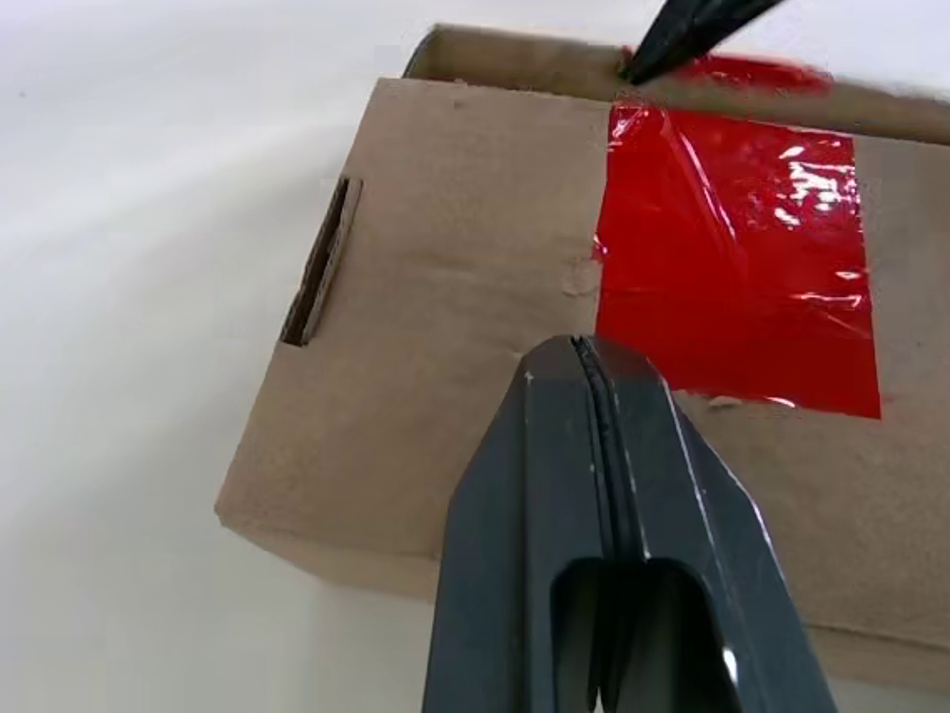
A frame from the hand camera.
For a 0.08 meters opening, is the red tape at (733, 281) narrow enough? Answer in JSON. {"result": true}
